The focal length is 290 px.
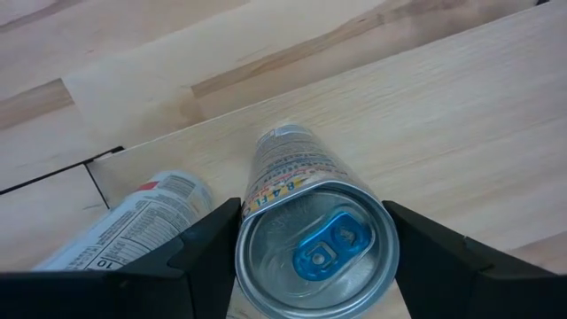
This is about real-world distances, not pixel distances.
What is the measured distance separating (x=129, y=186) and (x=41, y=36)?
14.4 cm

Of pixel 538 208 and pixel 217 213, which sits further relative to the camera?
pixel 538 208

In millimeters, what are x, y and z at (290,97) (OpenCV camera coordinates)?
(3, -48, 212)

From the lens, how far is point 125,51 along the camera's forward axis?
237 mm

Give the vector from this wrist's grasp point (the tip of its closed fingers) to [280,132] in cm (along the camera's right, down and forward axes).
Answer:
(-1.4, -4.0, 9.4)

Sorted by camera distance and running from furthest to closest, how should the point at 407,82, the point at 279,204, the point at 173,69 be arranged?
1. the point at 173,69
2. the point at 407,82
3. the point at 279,204

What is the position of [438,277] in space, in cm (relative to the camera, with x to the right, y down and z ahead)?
(3.9, 2.9, 7.2)

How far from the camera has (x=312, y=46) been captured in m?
0.249

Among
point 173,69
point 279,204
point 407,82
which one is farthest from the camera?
point 173,69

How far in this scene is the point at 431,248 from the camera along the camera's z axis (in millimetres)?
75

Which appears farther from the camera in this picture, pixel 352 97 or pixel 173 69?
pixel 173 69

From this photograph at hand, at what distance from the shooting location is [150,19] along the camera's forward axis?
233 millimetres

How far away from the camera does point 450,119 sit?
0.224 metres

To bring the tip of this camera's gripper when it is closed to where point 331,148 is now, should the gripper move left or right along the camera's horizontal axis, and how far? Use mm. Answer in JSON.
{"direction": "right", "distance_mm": 25}

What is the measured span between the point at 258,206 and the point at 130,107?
215 millimetres

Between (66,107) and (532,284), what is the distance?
0.309m

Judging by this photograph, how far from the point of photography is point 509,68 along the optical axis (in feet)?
0.714

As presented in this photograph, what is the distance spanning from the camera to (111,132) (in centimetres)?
25.1

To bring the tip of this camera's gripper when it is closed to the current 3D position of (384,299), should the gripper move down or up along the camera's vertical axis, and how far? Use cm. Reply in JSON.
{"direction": "down", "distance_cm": 13.6}

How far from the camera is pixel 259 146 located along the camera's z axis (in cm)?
20.7

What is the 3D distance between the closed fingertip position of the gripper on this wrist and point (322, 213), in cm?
2.3

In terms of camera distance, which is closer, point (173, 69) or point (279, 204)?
point (279, 204)

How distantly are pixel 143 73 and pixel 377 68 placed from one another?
19.2 centimetres

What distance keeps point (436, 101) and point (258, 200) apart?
0.625ft

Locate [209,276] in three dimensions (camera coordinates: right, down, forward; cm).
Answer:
(-1.9, 2.8, 7.1)

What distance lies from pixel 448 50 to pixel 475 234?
15.8cm

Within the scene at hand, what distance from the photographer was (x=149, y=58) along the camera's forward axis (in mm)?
240
